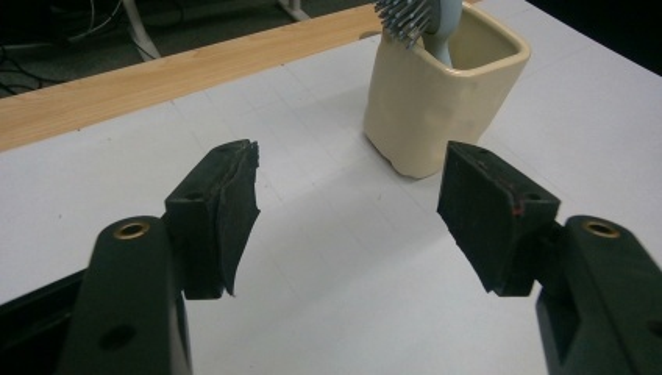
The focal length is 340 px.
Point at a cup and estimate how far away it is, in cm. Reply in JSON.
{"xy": [445, 100], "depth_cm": 21.3}
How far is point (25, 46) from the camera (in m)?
1.350
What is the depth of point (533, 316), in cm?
22.8
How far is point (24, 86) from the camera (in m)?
1.242
